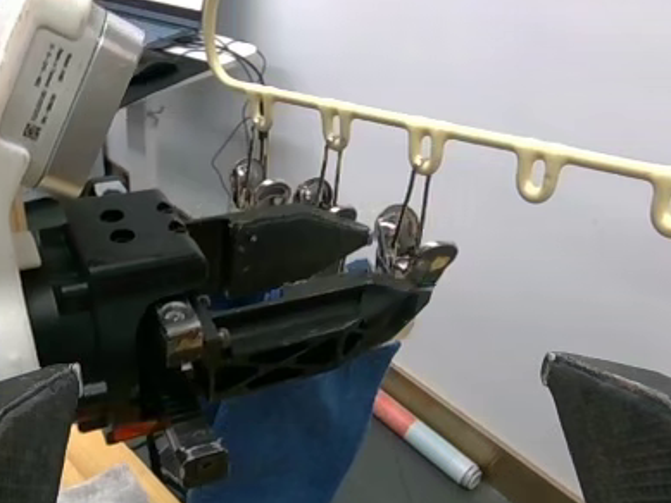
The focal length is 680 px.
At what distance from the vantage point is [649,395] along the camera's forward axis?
0.09m

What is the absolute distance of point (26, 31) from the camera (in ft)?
0.40

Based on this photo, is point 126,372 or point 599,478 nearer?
point 599,478

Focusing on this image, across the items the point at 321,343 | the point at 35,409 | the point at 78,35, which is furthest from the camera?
the point at 321,343

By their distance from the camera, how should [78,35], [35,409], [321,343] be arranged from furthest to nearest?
[321,343] → [78,35] → [35,409]

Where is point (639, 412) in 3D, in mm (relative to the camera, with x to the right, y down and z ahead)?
(37, 20, 85)

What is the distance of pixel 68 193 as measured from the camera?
0.15 m

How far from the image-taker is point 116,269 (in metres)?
0.14

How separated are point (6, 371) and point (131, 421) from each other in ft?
0.12

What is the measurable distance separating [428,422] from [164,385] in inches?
44.97

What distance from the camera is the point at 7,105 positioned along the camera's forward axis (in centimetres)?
12.6

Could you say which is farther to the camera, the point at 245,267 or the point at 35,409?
the point at 245,267

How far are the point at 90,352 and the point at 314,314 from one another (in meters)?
0.06

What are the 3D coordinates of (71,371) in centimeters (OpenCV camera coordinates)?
(-4.0, 1.8, 9.8)

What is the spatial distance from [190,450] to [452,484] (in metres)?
1.13

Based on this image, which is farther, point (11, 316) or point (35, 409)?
point (11, 316)

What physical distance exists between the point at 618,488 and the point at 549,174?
0.11 m

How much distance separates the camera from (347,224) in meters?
0.21

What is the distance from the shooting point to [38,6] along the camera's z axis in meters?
0.12

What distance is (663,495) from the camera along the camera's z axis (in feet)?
0.26

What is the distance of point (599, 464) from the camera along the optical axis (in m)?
0.10

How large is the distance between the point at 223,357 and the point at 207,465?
26mm

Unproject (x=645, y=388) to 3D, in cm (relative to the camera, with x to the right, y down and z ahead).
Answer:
(3.8, 1.7, 8.7)
